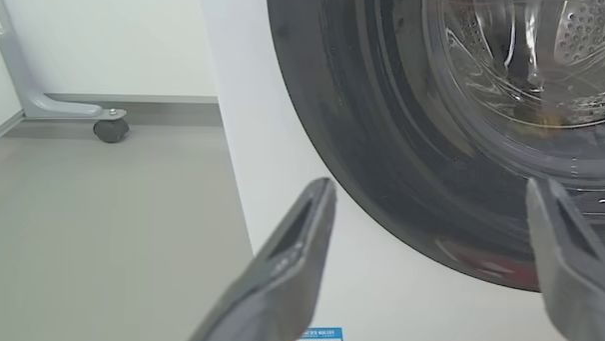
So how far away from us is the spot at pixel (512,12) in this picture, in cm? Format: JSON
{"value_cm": 35.6}
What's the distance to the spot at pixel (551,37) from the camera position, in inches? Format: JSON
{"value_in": 14.2}
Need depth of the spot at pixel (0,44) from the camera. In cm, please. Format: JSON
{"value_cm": 104.0}
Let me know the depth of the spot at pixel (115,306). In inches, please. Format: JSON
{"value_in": 27.1}
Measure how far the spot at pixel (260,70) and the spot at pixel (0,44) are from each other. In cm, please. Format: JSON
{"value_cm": 83.8}
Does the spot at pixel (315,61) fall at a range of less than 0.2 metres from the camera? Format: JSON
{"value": false}
